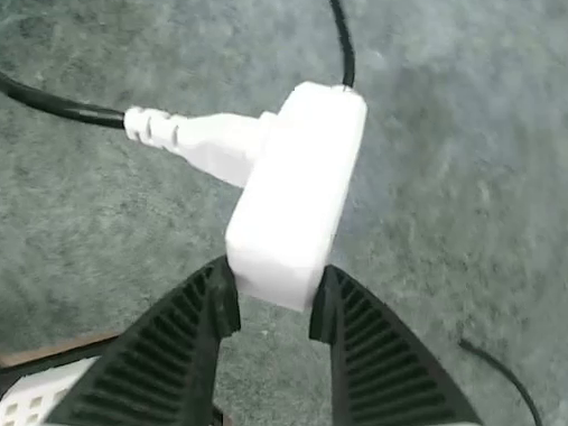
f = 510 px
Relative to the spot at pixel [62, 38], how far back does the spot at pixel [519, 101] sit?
The depth offset of the spot at pixel [519, 101] relative to the spot at pixel [62, 38] is 35 mm.

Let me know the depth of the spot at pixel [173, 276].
Looking through the camera, the spot at pixel [173, 276] is about 253 mm away.

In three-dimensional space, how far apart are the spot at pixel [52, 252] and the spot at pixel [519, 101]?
The segment joining the spot at pixel [52, 252] and the spot at pixel [519, 101] has a length of 241 mm.

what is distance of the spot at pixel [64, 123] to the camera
Seen from the camera, the spot at pixel [64, 123] lies at a depth of 229 mm.

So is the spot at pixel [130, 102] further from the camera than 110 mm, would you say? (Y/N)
Y

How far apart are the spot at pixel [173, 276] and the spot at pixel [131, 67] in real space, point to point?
The Euclidean distance from the spot at pixel [173, 276] to the spot at pixel [131, 67] measures 101 mm.

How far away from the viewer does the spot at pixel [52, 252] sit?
The depth of the spot at pixel [52, 252] is 242 mm.

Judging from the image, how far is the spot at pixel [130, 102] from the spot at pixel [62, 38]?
The real-world distance between the spot at pixel [130, 102] and the spot at pixel [62, 38] is approximately 38 mm.

